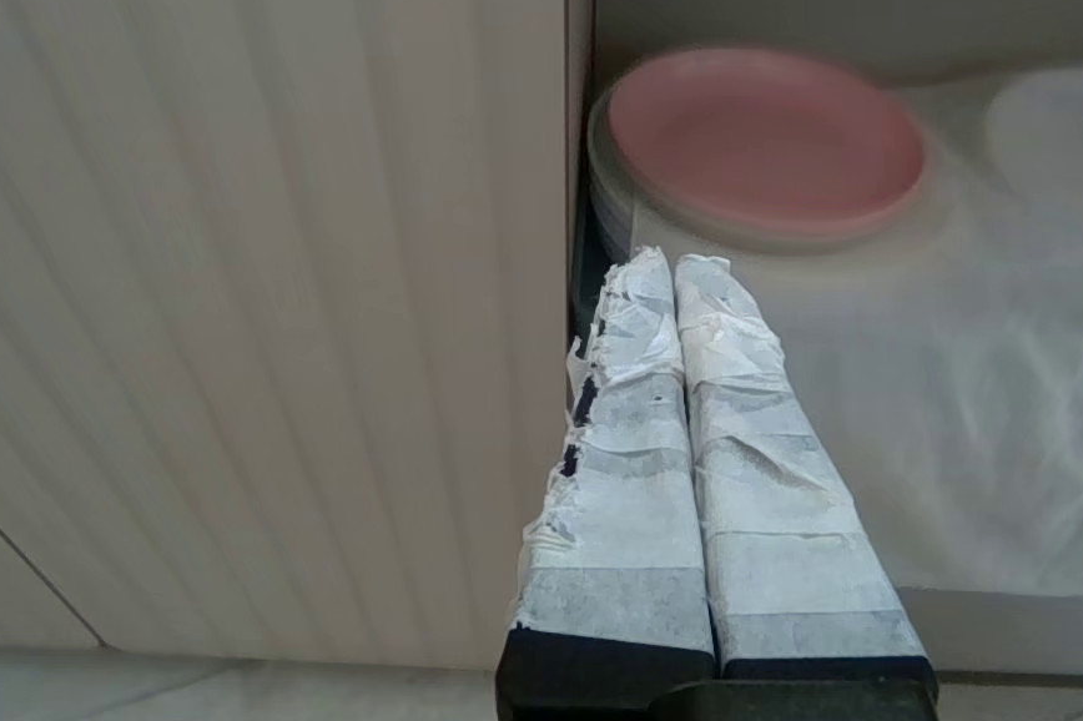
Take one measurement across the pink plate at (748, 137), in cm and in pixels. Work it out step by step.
Physical span ~ 18.7 cm
Endpoints: (609, 107), (920, 176)
Span in pixels = sqrt((920 - 609)**2 + (176 - 107)**2) = 319 px
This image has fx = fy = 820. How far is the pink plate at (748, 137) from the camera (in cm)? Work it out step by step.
Distance from the camera = focal length * physical span / span in pixels = 820 * 18.7 / 319 = 48.1 cm
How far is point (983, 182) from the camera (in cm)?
50.5
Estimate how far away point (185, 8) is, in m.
0.29
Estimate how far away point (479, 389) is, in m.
0.43
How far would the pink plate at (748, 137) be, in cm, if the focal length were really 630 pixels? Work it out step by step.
Distance from the camera = focal length * physical span / span in pixels = 630 * 18.7 / 319 = 36.9 cm
